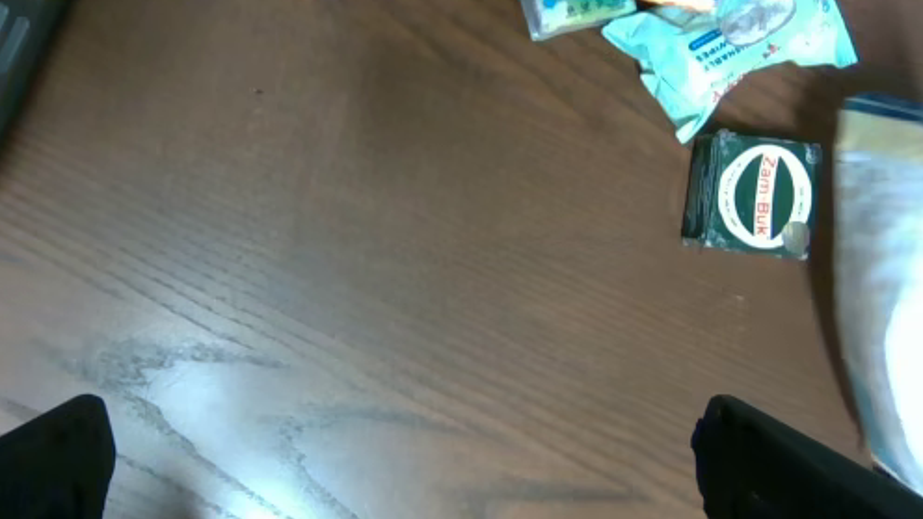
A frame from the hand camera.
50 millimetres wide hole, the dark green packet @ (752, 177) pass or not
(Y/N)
N.

